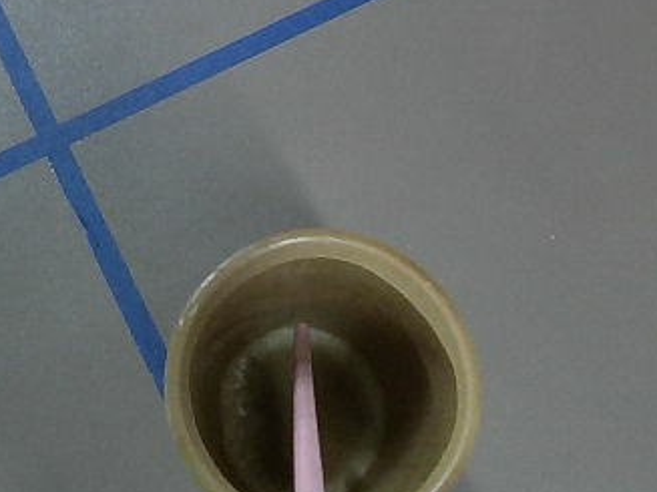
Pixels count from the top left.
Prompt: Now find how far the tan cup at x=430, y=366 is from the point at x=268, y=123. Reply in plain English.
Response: My estimate is 15.2 cm.

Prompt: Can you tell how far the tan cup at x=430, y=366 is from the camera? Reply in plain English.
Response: Estimated at 27.3 cm.

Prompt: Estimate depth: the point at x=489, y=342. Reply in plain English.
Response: The depth is 37.2 cm.

